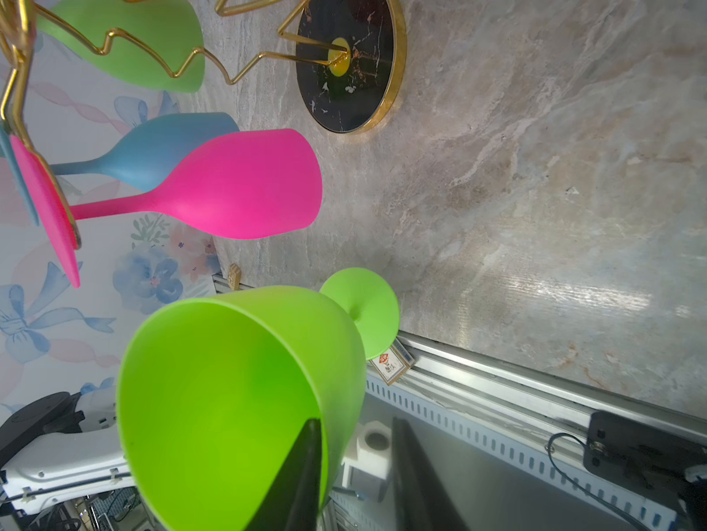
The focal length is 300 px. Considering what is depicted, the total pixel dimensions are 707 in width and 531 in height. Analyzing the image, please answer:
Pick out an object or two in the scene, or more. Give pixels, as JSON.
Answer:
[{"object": "wine glass", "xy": [229, 404]}, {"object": "pink glass", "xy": [238, 184]}]

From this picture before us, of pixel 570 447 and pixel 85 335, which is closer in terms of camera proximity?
pixel 570 447

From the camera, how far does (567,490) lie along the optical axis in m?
0.34

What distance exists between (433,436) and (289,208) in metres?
0.40

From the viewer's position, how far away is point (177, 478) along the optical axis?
0.12 metres

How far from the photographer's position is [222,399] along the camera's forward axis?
0.464 feet

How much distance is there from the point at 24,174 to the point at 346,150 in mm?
318

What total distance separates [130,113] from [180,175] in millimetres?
625

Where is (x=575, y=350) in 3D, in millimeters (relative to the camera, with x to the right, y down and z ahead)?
(223, 79, 295)

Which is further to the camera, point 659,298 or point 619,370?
point 619,370

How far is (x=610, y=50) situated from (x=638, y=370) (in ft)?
0.83

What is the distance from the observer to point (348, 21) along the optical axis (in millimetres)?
322

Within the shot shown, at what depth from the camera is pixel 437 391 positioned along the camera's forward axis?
423mm

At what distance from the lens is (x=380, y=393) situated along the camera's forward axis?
503mm

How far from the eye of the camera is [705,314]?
23.0cm

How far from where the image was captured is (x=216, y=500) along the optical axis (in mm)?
118

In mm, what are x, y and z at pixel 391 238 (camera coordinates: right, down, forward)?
(50, -33, 399)

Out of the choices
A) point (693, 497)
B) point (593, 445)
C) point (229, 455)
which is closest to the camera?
point (229, 455)
